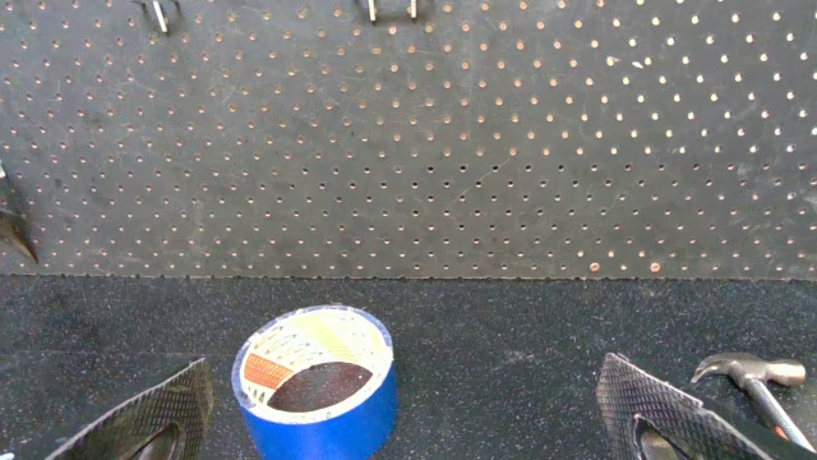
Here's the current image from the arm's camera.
Operator: Imagine looking back at the camera from the far side of the scene. Would the tape roll seen at (313, 368) be on your right or left compared to the hammer seen at (749, 371)?
Robot: right
Operator: If you number the objects in this photo along a horizontal line so that the tape roll seen at (313, 368) gets a smaller number than the hammer seen at (749, 371), do you start counting from the left or right?
Robot: left
